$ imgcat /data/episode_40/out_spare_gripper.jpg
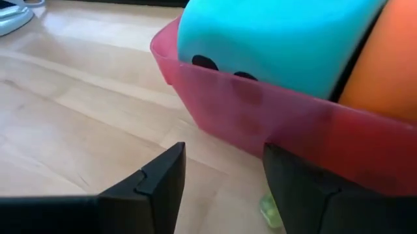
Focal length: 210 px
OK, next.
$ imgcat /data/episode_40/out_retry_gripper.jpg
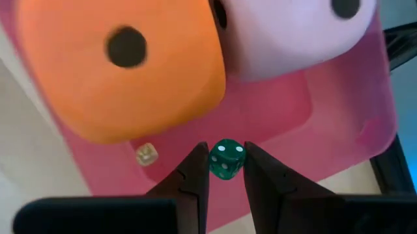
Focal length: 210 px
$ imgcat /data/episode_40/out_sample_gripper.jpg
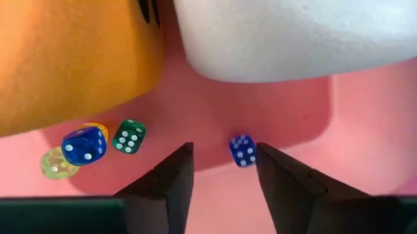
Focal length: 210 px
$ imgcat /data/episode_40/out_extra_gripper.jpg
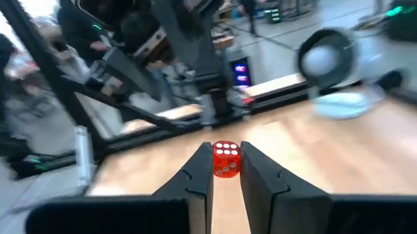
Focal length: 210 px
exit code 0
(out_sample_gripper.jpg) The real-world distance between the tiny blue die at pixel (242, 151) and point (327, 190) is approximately 6.1 cm.
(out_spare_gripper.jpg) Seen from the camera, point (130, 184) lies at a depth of 6.3 cm.
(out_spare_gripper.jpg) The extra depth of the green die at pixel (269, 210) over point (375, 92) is 4.3 cm.
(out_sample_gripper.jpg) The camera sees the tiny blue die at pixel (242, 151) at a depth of 12.1 cm.
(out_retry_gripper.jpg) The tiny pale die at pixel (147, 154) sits 16.1 cm from the camera.
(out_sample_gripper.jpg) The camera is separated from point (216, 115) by 12.4 cm.
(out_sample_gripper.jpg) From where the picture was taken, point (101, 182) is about 12.8 cm away.
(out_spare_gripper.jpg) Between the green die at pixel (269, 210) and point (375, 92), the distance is 7.3 cm.
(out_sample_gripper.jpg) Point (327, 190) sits 6.1 cm from the camera.
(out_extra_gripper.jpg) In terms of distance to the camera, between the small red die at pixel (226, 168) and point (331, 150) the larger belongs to point (331, 150).
